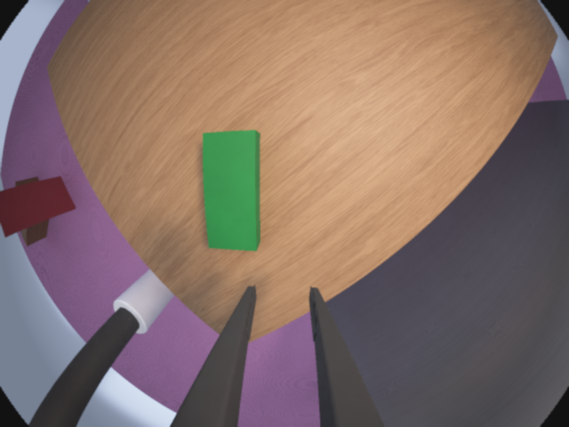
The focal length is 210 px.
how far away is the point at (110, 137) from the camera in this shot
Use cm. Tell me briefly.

Roughly 22.5 cm.

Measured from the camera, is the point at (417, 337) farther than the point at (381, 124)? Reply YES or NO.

YES

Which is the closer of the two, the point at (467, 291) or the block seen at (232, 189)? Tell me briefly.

It looks like the block seen at (232, 189) is nearer.

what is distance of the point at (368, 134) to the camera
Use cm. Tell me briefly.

Maybe 21.6 cm.

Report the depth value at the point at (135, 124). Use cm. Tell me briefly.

That's 22.0 cm.

